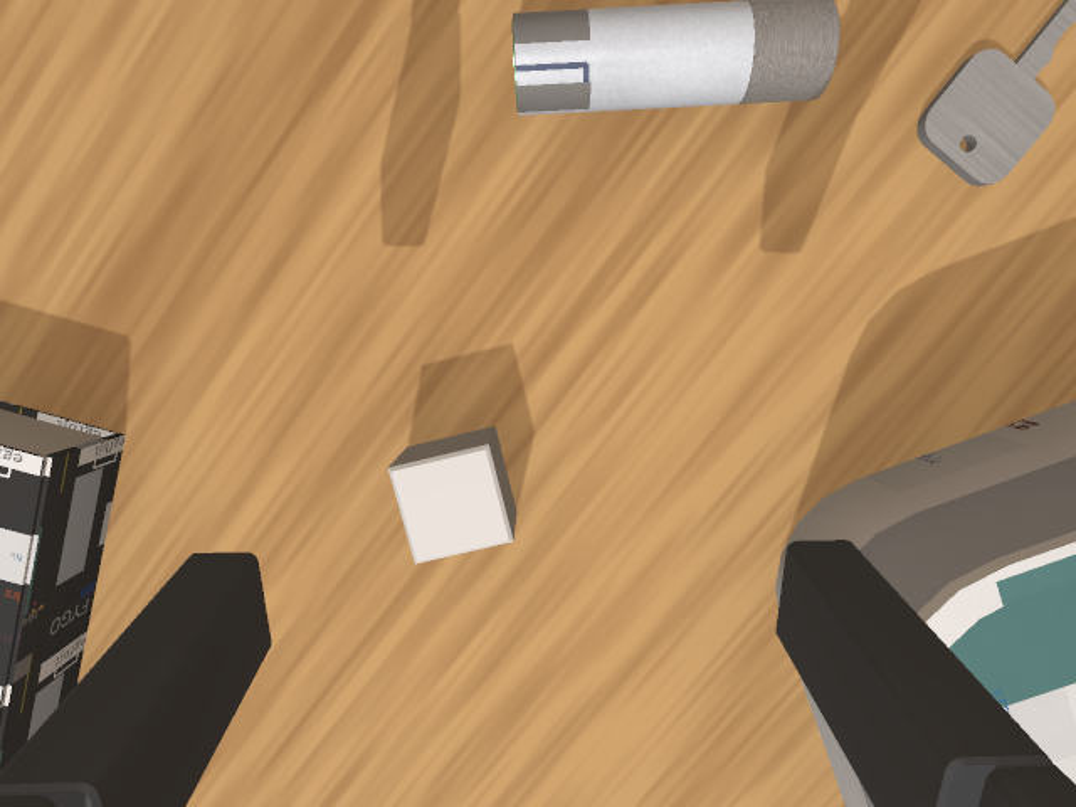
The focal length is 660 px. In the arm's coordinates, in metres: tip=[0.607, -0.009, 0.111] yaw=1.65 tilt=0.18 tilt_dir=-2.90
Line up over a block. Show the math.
Block: at (454, 495)
Going straight down, the gripper lands at: (531, 475)
Offset right in the picture ≈ -0.017 m
Offset up in the picture ≈ 0.002 m
Picture right, in the arm's axes = (cos(yaw), sin(yaw)) = (cos(1.65), sin(1.65)) = (-0.079, 0.997)
Picture up, in the arm's axes = (-sin(yaw), cos(yaw)) = (-0.997, -0.079)
Move = offset right * picture right + offset up * picture up = -0.017 * (-0.079, 0.997) + 0.002 * (-0.997, -0.079) = (-0.001, -0.017) m
New position = tip + move = (0.607, -0.009) + (-0.001, -0.017) = (0.606, -0.026) m
Length of the move = sqrt((-0.001)^2 + (-0.017)^2) = 0.017 m
Lined up already (within 0.02 m)? 0.017 < 0.02, so yes
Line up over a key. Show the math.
Key: at (994, 106)
Going straight down, the gripper lands at: (531, 475)
Offset right in the picture ≈ 0.114 m
Offset up in the picture ≈ 0.091 m
Picture right, in the arm's axes = (cos(yaw), sin(yaw)) = (cos(1.65), sin(1.65)) = (-0.079, 0.997)
Picture up, in the arm's axes = (-sin(yaw), cos(yaw)) = (-0.997, -0.079)
Move = offset right * picture right + offset up * picture up = 0.114 * (-0.079, 0.997) + 0.091 * (-0.997, -0.079) = (-0.100, 0.106) m
New position = tip + move = (0.607, -0.009) + (-0.100, 0.106) = (0.507, 0.097) m
Length of the move = sqrt((-0.100)^2 + 0.106^2) = 0.146 m
Lined up already (within 0.02 m)? 0.146 >= 0.02, so no
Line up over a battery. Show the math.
Battery: at (673, 56)
Going straight down, the gripper lands at: (531, 475)
Offset right in the picture ≈ 0.033 m
Offset up in the picture ≈ 0.098 m
Picture right, in the arm's axes = (cos(yaw), sin(yaw)) = (cos(1.65), sin(1.65)) = (-0.079, 0.997)
Picture up, in the arm's axes = (-sin(yaw), cos(yaw)) = (-0.997, -0.079)
Move = offset right * picture right + offset up * picture up = 0.033 * (-0.079, 0.997) + 0.098 * (-0.997, -0.079) = (-0.100, 0.025) m
New position = tip + move = (0.607, -0.009) + (-0.100, 0.025) = (0.507, 0.016) m
Length of the move = sqrt((-0.100)^2 + 0.025^2) = 0.103 m
Lined up already (within 0.02 m)? 0.103 >= 0.02, so no
